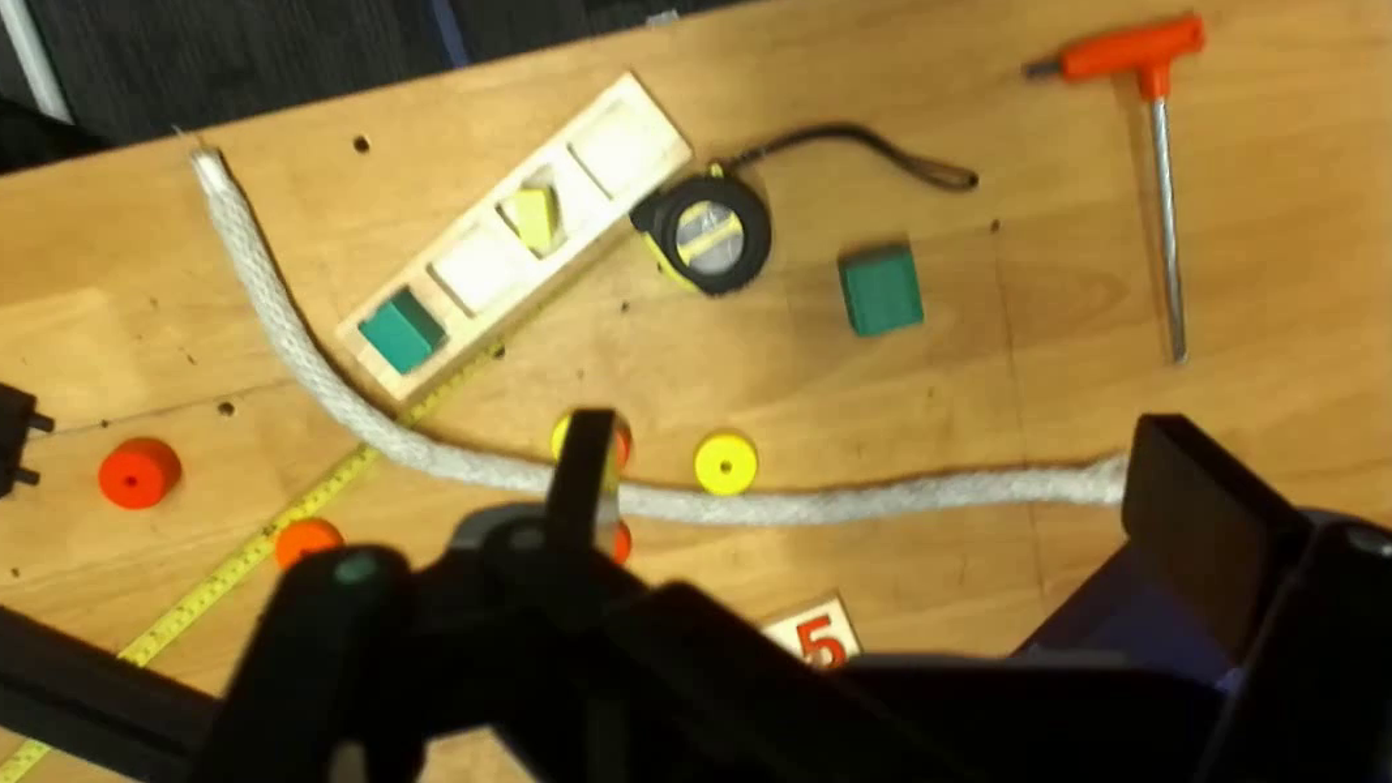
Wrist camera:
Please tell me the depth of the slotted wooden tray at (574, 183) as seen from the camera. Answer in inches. I'd say 20.5 in.
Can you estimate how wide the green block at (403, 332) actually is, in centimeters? Something like 3.4 cm.
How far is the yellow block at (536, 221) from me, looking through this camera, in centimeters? About 50.8 cm from the camera.
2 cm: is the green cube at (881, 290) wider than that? yes
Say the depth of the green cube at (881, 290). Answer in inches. About 20.4 in from the camera.
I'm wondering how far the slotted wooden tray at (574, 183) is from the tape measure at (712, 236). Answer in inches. I get 3.3 in.
